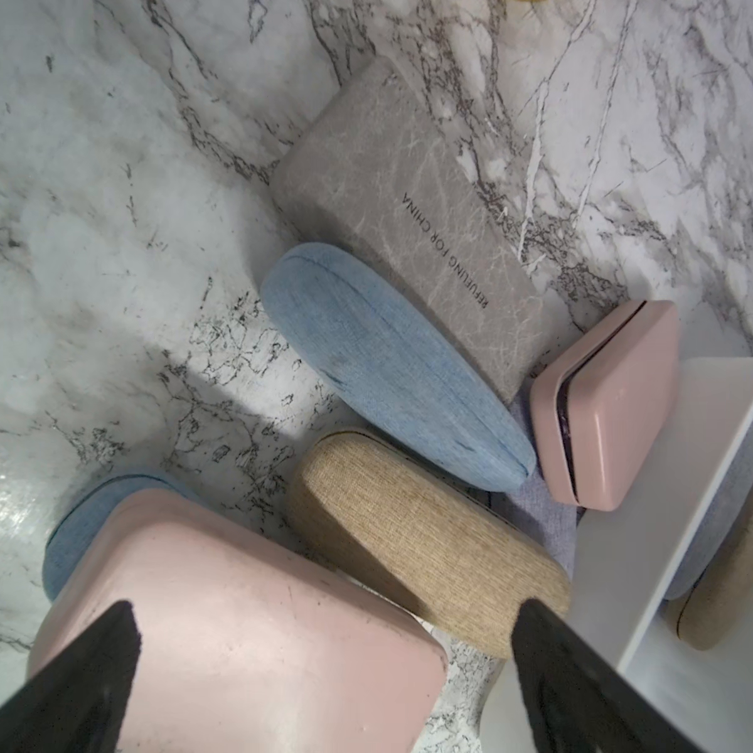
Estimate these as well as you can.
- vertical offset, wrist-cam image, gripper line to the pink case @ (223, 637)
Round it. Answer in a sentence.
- The vertical component of the pink case @ (223, 637)'s offset from the gripper axis, in the wrist image, is 5 cm down.
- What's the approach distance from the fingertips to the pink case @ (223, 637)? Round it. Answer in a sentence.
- The approach-axis offset between the TCP and the pink case @ (223, 637) is 3 cm.
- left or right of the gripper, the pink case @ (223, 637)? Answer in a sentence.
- The lateral correction needed for the pink case @ (223, 637) is to the left.
